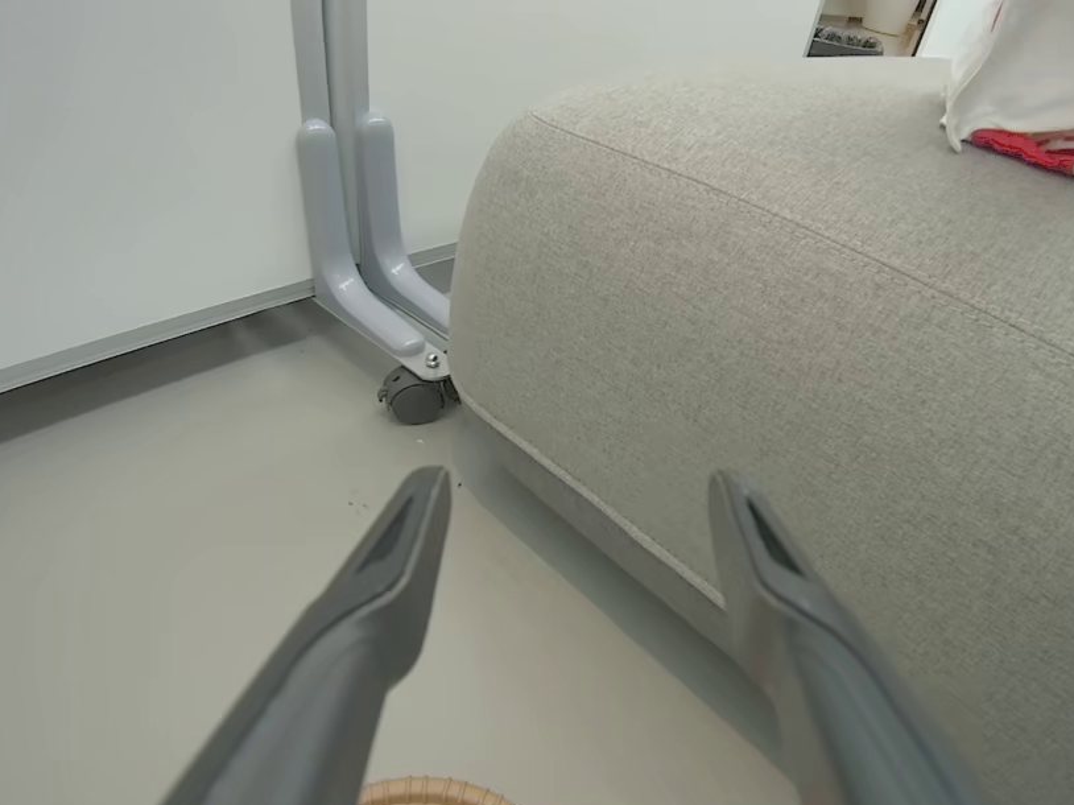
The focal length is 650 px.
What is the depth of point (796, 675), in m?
0.073
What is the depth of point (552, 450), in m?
0.454
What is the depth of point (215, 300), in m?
0.613
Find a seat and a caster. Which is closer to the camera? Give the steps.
Seat: pixel (901, 395), depth: about 28.2 cm
Caster: pixel (410, 392), depth: about 62.8 cm
Comparison: 28.2 < 62.8
Answer: seat
